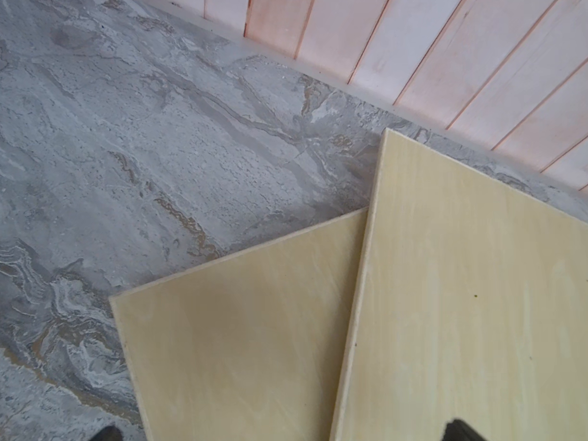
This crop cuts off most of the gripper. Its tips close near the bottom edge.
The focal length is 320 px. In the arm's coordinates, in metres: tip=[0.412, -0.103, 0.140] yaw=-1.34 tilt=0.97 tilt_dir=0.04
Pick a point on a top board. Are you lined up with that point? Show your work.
Top board: at (531, 331)
Where the gripper would land if lowered straight down: (238, 431)
Offset right in the image ≈ 0.195 m
Offset up in the image ≈ 0.056 m
Image right, in the arm's axes = (cos(yaw), sin(yaw)) = (cos(-1.34), sin(-1.34)) = (0.229, -0.973)
Image up, in the arm's axes = (-sin(yaw), cos(yaw)) = (0.973, 0.229)
Move = offset right · image right + offset up · image up = 0.195 · (0.229, -0.973) + 0.056 · (0.973, 0.229) = (0.099, -0.177) m
Goal = tip + move = (0.412, -0.103) + (0.099, -0.177) = (0.511, -0.280) m
Distance to move = √(0.099² + (-0.177)²) = 0.203 m
Lined up (within 0.02 m)? 0.203 ≥ 0.02, so no
